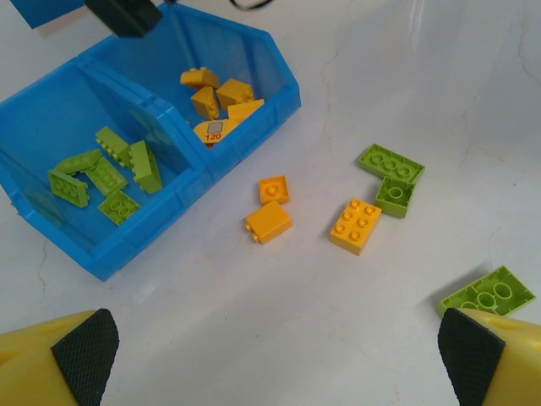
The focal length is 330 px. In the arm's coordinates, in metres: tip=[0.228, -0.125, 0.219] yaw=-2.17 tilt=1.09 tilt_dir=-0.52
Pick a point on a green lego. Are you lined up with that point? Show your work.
Green lego: at (380, 161)
Where the gripper would land if lowered vertically: (320, 402)
Error right in the image ≈ 0.090 m
Error up in the image ≈ 0.231 m
Image right, in the arm's axes = (cos(yaw), sin(yaw)) = (cos(-2.17), sin(-2.17)) = (-0.564, -0.826)
Image up, in the arm's axes = (-sin(yaw), cos(yaw)) = (0.826, -0.564)
Move = error right × image right + error up × image up = 0.090 × (-0.564, -0.826) + 0.231 × (0.826, -0.564) = (0.140, -0.205) m
New position = tip + move = (0.228, -0.125) + (0.140, -0.205) = (0.368, -0.330) m
Distance to move = √(0.140² + (-0.205)²) = 0.248 m
Lined up (within 0.02 m)? 0.248 ≥ 0.02, so no
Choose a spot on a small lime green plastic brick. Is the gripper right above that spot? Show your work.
Small lime green plastic brick: at (117, 206)
Where the gripper would land if lowered vertically: (320, 402)
Error right in the image ≈ -0.217 m
Error up in the image ≈ 0.201 m
Image right, in the arm's axes = (cos(yaw), sin(yaw)) = (cos(-2.17), sin(-2.17)) = (-0.564, -0.826)
Image up, in the arm's axes = (-sin(yaw), cos(yaw)) = (0.826, -0.564)
Move = error right × image right + error up × image up = -0.217 × (-0.564, -0.826) + 0.201 × (0.826, -0.564) = (0.288, 0.066) m
New position = tip + move = (0.228, -0.125) + (0.288, 0.066) = (0.516, -0.059) m
Distance to move = √(0.288² + 0.066²) = 0.295 m
Lined up (within 0.02 m)? 0.295 ≥ 0.02, so no
